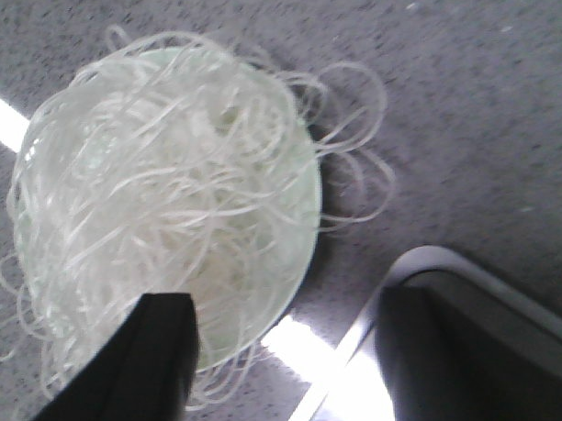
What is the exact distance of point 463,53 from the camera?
249mm

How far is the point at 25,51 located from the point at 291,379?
0.266 m

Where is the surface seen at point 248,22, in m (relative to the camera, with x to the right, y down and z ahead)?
(-0.019, -0.109, 0.261)

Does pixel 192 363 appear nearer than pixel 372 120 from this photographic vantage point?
Yes

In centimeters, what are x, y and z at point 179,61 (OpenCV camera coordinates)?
(-5.8, -8.5, 25.8)

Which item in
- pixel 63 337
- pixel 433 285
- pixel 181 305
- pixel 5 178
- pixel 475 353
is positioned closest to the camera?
pixel 475 353

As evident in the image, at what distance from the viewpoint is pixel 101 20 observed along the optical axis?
0.284m

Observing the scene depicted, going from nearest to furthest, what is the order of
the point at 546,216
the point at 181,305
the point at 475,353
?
1. the point at 475,353
2. the point at 181,305
3. the point at 546,216

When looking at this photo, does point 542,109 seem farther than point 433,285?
Yes

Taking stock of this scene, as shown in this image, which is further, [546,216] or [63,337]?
[63,337]

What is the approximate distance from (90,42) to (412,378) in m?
0.284

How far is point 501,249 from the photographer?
9.22 inches

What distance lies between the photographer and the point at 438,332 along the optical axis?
0.304 ft

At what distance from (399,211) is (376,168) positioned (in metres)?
0.027

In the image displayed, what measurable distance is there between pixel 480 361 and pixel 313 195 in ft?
0.515

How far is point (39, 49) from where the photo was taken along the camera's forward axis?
293 mm

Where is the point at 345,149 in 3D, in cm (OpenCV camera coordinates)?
(3.6, -3.5, 25.4)

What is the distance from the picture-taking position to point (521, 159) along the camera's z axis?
24.0cm

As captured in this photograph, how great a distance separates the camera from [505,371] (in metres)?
0.077

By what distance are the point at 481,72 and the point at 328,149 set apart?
0.092 metres

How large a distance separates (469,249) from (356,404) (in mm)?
96

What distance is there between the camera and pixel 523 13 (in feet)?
0.805

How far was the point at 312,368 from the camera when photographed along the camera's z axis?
24.6 centimetres
